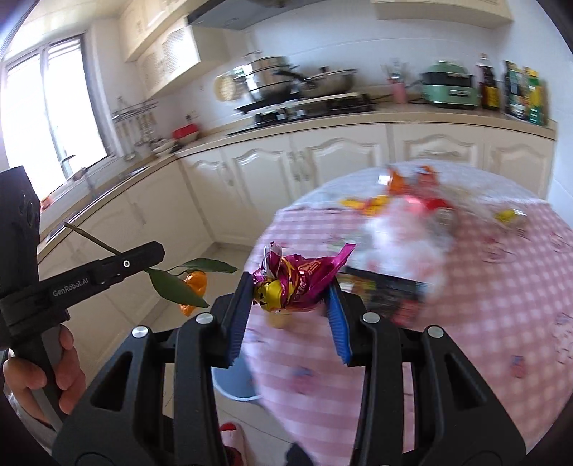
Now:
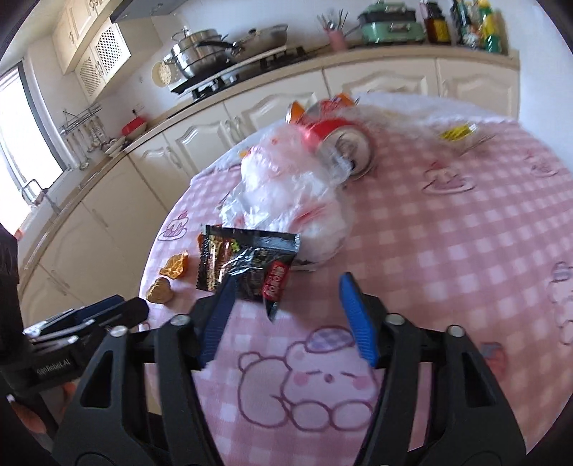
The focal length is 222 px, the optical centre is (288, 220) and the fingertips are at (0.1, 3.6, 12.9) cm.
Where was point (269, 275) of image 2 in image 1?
[402, 308]
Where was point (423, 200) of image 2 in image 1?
[482, 265]
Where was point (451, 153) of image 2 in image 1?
[500, 231]
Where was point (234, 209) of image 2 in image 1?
[367, 257]
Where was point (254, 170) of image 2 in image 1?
[386, 230]
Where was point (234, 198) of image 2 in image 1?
[365, 248]
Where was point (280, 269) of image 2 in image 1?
[411, 306]
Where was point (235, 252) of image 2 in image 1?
[371, 290]
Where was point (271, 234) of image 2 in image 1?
[399, 280]
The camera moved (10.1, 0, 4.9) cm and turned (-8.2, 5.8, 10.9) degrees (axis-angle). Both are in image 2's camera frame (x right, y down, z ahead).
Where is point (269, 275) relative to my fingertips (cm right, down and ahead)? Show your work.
Same point in image 1: (402, 308)
Lens distortion: too large to triangulate
Estimated depth ≈ 12.8 cm
Right of the camera = (x − centre x) × depth / focal length = (269 − 288) × 12.8 / 222 = -1.1 cm
Down from the camera = (y − centre y) × depth / focal length = (275 − 220) × 12.8 / 222 = 3.2 cm
Offset = (right, down, depth) − fingertips = (-1.1, 3.2, 12.8) − (0.1, 3.6, 12.9) = (-1.2, -0.4, -0.1) cm
Would closing now pinch that exact spot? yes
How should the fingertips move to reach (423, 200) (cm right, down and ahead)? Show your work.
Same point in image 1: (482, 265)
Lens distortion: too large to triangulate
Estimated depth ≈ 15.6 cm
Right of the camera ≈ 11.0 cm
Down from the camera ≈ -1.7 cm
Offset = (right, down, depth) − fingertips = (11.0, -1.7, 15.6) − (0.1, 3.6, 12.9) = (10.9, -5.3, 2.7) cm
Would closing now pinch that exact spot? no
